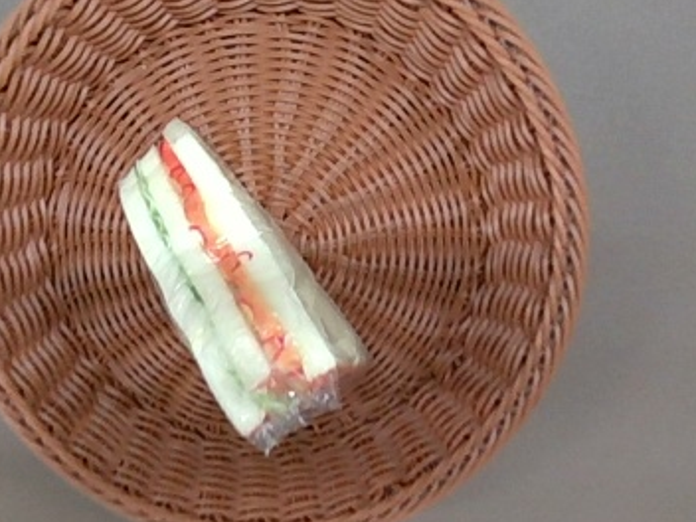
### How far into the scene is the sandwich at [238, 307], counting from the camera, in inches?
~11.7 inches

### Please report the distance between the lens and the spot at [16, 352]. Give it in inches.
~14.1 inches

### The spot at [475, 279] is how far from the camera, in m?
~0.395 metres

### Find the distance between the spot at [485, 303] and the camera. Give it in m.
~0.389 metres

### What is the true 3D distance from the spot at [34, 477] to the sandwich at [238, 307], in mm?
~207 millimetres

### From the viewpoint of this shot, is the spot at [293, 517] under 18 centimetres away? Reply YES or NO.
NO

